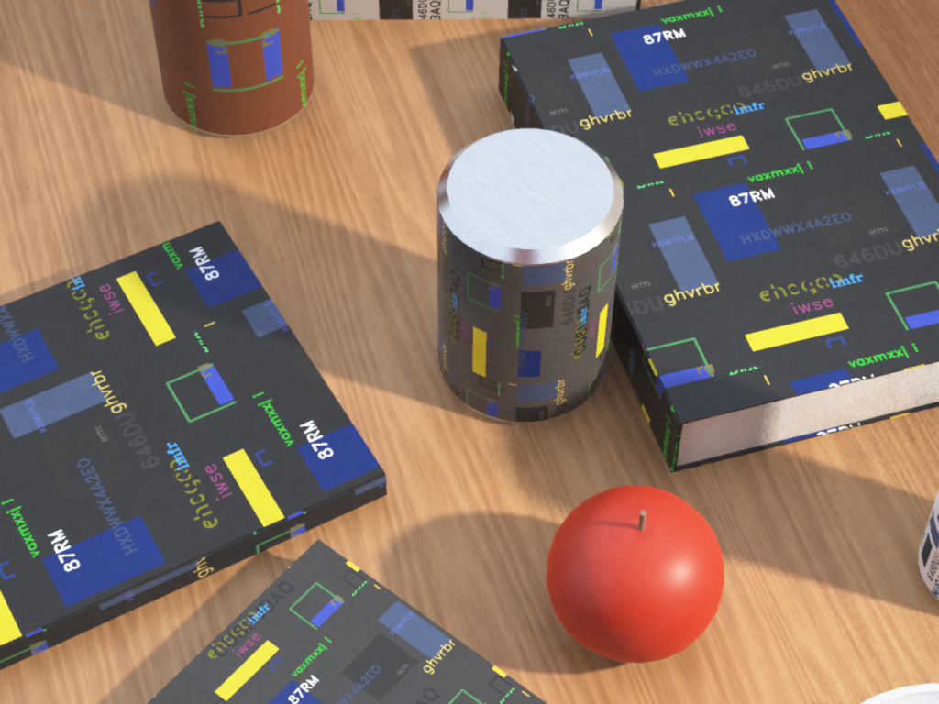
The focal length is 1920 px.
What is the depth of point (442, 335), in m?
0.813
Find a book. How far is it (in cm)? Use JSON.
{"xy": [750, 216], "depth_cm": 85.4}
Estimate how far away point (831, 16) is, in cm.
93.9
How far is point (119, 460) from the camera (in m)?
0.792
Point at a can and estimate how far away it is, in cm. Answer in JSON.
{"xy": [526, 273], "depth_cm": 74.4}
